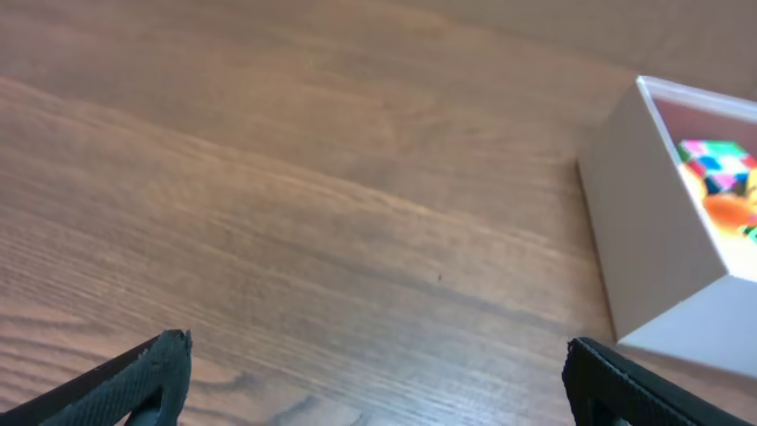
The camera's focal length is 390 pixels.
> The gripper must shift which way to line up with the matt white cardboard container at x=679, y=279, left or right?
right
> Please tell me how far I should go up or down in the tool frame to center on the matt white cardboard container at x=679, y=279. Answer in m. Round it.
down by 0.06 m
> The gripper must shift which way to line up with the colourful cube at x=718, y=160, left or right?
right
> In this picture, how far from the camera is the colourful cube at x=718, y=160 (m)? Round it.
0.31 m
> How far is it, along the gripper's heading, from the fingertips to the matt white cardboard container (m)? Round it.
0.11 m
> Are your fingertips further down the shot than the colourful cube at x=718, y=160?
yes
